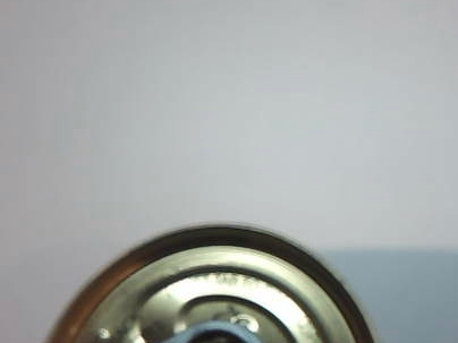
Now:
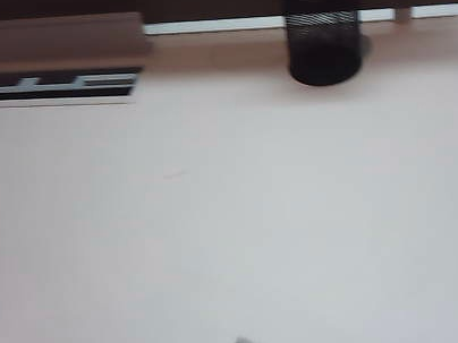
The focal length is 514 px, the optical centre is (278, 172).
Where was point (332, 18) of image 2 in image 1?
out of view
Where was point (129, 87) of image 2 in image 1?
out of view
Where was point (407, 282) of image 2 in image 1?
out of view
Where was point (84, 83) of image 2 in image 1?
out of view
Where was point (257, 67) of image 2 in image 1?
out of view
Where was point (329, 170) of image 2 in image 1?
out of view
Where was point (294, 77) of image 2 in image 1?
out of view
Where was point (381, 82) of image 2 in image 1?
out of view
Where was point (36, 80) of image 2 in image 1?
out of view
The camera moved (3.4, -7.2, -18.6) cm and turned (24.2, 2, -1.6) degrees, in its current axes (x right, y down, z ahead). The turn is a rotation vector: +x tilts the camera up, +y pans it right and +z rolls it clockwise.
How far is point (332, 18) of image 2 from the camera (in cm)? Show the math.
Match in image 1: out of view, so can't triangulate
Estimated depth ≈ 51.7 cm
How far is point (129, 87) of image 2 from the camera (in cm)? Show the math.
Match in image 1: out of view, so can't triangulate
Estimated depth ≈ 60.6 cm
